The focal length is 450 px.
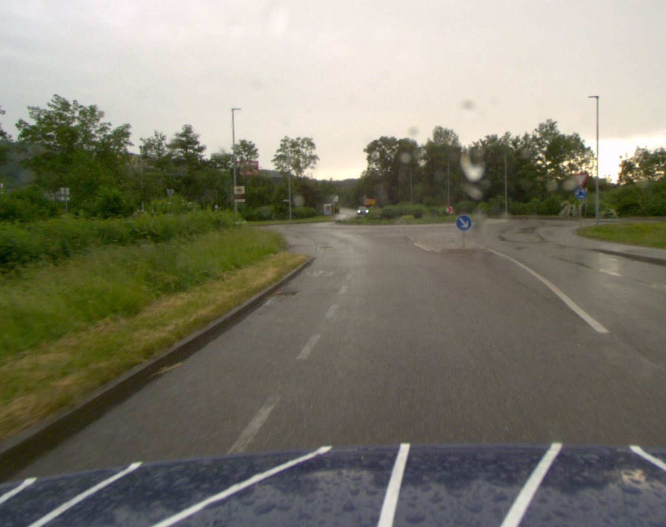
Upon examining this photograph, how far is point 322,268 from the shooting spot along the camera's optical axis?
14504 millimetres

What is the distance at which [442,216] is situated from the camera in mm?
35194

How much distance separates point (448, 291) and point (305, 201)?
72.4 metres

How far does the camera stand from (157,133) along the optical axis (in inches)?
2641

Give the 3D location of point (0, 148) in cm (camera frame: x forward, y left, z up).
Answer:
(5636, 3635, 1319)

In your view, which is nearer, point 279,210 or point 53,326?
point 53,326

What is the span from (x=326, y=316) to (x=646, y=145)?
63.6 m

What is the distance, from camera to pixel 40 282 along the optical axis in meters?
7.27

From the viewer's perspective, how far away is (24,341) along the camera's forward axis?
220 inches

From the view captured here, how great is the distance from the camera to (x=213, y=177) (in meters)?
71.5

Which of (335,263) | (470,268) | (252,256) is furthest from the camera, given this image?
(335,263)

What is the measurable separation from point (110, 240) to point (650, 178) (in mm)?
55006

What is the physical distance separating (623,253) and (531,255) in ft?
9.71

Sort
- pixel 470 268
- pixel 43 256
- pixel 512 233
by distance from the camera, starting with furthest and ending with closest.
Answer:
pixel 512 233 → pixel 470 268 → pixel 43 256

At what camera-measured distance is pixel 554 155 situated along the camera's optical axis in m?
52.1

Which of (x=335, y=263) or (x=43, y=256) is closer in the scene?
(x=43, y=256)

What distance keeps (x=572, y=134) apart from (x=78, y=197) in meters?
61.8

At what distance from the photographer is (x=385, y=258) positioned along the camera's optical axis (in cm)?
1594

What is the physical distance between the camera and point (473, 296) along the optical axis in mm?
8247

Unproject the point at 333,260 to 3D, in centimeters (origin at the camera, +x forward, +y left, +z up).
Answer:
(1678, -19, 16)

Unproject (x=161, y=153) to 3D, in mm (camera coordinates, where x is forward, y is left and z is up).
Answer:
(66238, 23069, 15593)

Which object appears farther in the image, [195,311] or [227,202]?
[227,202]

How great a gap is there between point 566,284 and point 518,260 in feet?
14.6
